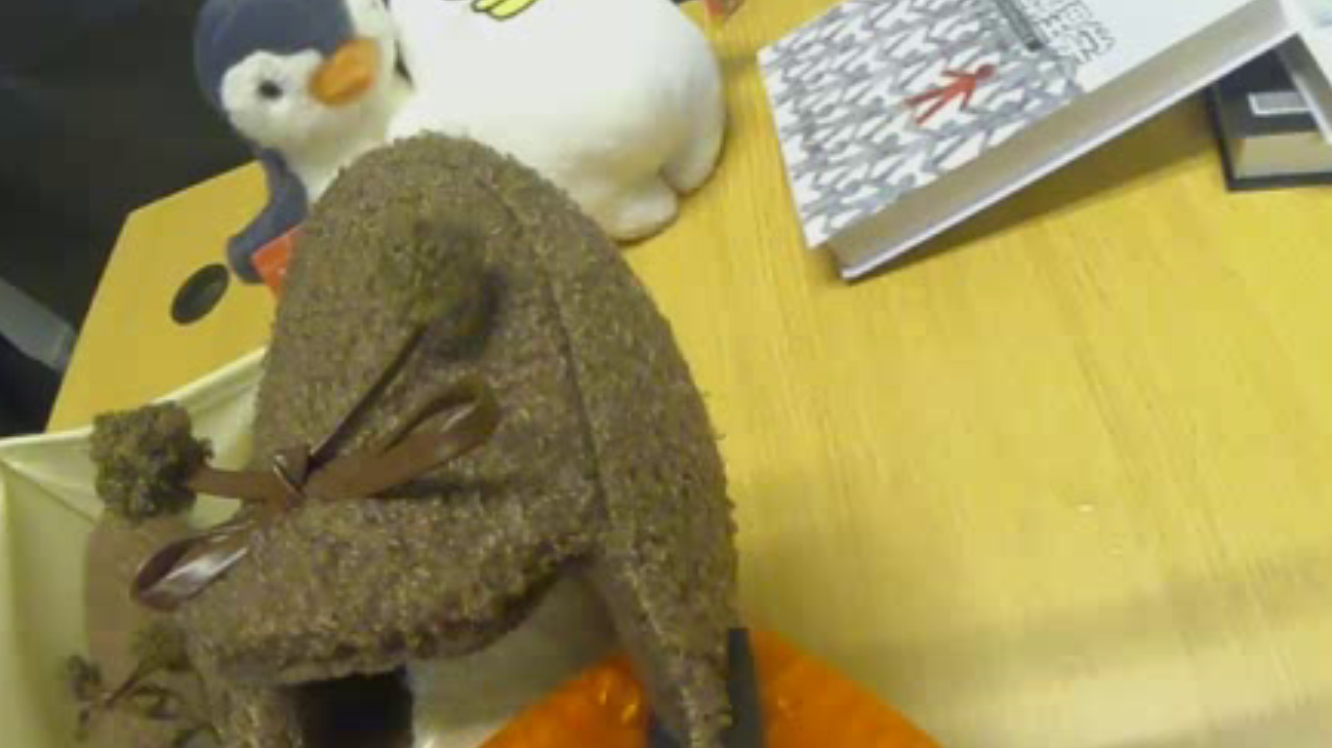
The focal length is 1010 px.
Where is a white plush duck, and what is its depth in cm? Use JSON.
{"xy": [558, 60], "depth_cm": 46.8}
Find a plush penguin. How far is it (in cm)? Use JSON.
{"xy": [296, 66], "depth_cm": 43.1}
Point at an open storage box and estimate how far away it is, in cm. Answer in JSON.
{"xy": [19, 737], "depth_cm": 28.4}
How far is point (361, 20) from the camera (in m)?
0.453
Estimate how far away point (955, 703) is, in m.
0.329
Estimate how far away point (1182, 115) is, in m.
0.447
